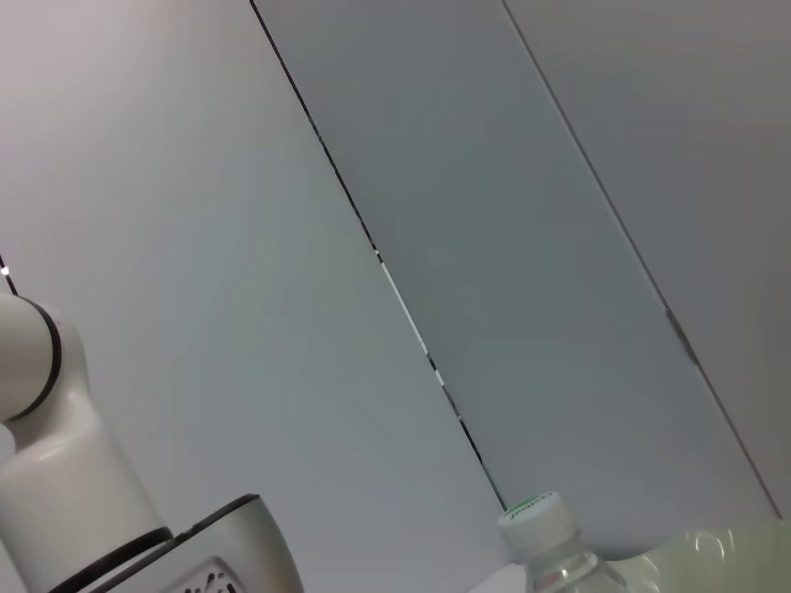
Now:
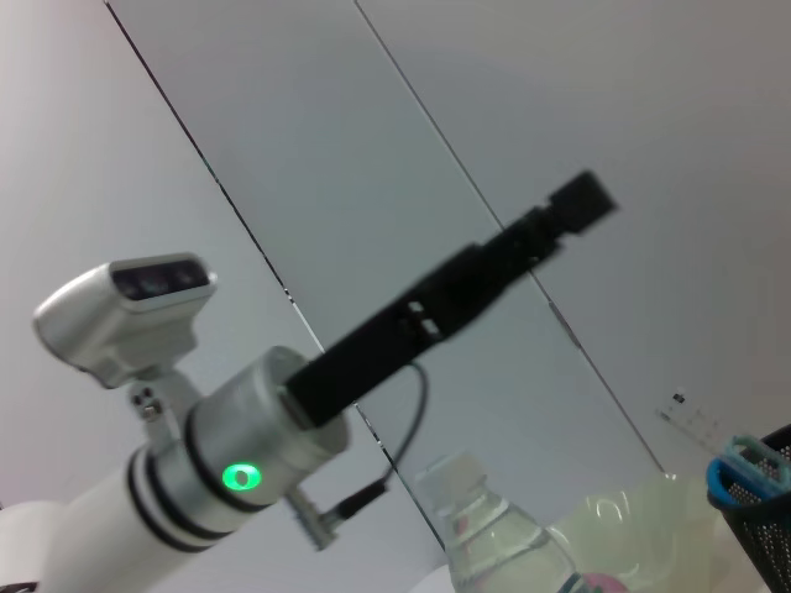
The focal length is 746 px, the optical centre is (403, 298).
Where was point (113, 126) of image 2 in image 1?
[221, 77]
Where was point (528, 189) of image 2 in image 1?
[655, 182]
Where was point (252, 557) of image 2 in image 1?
[326, 527]
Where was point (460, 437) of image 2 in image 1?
[549, 434]
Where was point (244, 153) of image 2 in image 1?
[349, 113]
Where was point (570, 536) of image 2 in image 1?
[662, 568]
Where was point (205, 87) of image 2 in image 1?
[315, 40]
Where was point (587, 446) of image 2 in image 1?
[691, 467]
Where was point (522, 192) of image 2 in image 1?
[648, 184]
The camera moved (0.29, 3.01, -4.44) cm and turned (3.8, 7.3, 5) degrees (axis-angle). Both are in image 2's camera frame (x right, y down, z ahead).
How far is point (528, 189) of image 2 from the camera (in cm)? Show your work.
In image 1: (655, 182)
Lens distortion: small
With the camera's turn undone = (655, 182) rotated by (-3.8, -7.3, -5) degrees = (543, 219)
Parallax in y = 219 - 189 = 30 px
Pixels from centre = 219 - 298 = -79 px
Depth = (focal length × move down - pixels from centre × move ahead) / parallax = (746 × 3.01 - (-79) × (-4.44)) / 30 = (2245.46 - 350.76) / 30 = 1894.7 / 30 = 63.2 cm
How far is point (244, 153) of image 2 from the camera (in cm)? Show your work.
In image 1: (349, 113)
Lens distortion: small
With the camera's turn undone = (349, 113) rotated by (-3.8, -7.3, -5) degrees = (240, 171)
Parallax in y = 171 - 153 = 18 px
Pixels from centre = 171 - 298 = -127 px
Depth = (focal length × move down - pixels from centre × move ahead) / parallax = (746 × 3.01 - (-127) × (-4.44)) / 18 = (2245.46 - 563.88) / 18 = 1681.58 / 18 = 93.4 cm
